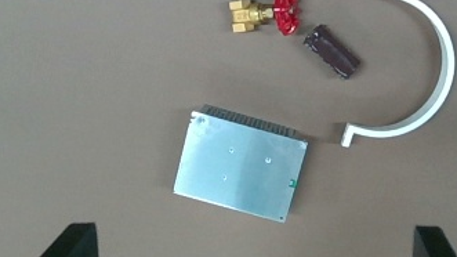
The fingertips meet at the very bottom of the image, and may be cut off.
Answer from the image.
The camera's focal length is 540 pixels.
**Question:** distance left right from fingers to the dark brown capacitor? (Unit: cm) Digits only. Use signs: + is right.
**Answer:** 5.3

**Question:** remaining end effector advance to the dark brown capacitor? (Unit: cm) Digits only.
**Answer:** 42.1

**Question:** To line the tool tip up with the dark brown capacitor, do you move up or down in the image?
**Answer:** up

